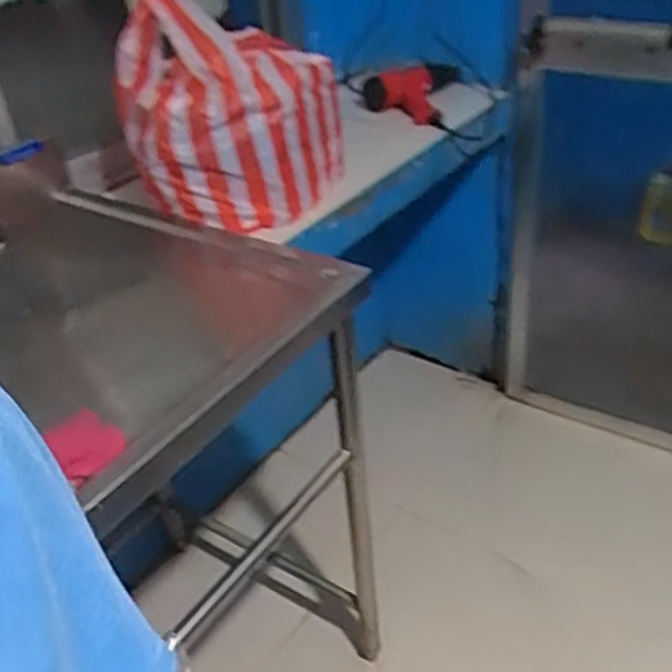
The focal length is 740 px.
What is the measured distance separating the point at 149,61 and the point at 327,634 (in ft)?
3.770

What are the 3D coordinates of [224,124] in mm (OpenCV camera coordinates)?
(-154, -295, 1054)

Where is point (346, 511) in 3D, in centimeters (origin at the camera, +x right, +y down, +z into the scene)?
(2.0, 31.7, 133.3)

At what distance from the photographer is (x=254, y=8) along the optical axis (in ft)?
5.946

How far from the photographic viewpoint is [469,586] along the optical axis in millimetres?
1641

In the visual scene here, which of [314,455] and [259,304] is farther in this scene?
[314,455]

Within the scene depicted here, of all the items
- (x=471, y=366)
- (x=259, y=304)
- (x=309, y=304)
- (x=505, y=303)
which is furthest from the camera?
(x=471, y=366)

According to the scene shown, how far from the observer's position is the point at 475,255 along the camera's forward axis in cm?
176.1

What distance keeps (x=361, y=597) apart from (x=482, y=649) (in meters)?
0.381

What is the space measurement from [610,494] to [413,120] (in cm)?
107.5

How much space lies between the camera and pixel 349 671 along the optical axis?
1.557m

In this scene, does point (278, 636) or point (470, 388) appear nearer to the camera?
point (278, 636)

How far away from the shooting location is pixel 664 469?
1726 mm

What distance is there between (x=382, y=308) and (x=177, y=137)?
1.070m

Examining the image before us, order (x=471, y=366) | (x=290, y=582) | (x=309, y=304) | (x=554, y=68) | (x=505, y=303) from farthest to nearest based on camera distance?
(x=471, y=366) → (x=505, y=303) → (x=290, y=582) → (x=554, y=68) → (x=309, y=304)

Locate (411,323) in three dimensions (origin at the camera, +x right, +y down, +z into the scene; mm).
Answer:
(207, -34, 2033)

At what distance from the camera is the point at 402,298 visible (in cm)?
199.0

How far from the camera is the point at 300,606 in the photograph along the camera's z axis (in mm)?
1580

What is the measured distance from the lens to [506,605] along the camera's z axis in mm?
1608

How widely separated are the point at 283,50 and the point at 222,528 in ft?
3.127

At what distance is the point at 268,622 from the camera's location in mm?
1604

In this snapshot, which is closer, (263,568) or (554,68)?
(554,68)

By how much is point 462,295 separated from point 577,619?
807 mm
